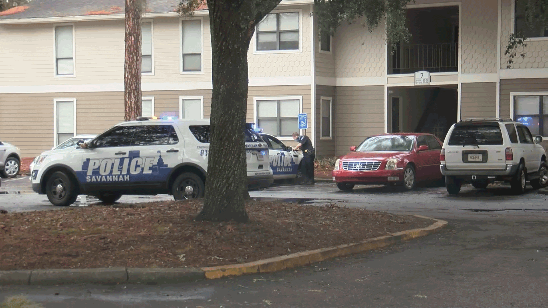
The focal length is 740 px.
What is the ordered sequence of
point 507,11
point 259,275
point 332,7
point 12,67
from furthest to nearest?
point 12,67
point 507,11
point 332,7
point 259,275

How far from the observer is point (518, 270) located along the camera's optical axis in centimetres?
845

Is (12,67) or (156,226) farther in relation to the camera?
(12,67)

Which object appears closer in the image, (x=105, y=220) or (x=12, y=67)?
(x=105, y=220)

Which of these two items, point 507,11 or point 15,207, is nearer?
point 15,207

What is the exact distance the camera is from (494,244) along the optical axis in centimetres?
1039

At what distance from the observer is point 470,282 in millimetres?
7844

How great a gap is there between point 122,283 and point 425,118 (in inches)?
1082

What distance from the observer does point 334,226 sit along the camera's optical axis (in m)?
10.8

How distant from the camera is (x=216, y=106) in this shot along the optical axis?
9727mm

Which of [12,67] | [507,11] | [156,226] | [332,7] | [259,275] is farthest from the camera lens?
[12,67]

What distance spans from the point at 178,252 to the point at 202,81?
21681 mm

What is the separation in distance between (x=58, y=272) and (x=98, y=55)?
79.7 ft

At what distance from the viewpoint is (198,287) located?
25.1 ft

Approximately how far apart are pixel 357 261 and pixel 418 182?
11221 mm

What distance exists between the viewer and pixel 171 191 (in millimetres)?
15008

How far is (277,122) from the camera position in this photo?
29.0 meters

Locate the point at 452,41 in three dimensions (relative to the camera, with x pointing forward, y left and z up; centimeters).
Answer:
(3394, -815, 513)

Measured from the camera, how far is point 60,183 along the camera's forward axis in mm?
15719

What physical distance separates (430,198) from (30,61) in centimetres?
2063

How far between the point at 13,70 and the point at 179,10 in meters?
19.1

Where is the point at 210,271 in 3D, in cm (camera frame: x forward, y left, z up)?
(802, 69, -127)

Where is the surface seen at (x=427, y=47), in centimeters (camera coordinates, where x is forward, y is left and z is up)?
(3025, -626, 434)
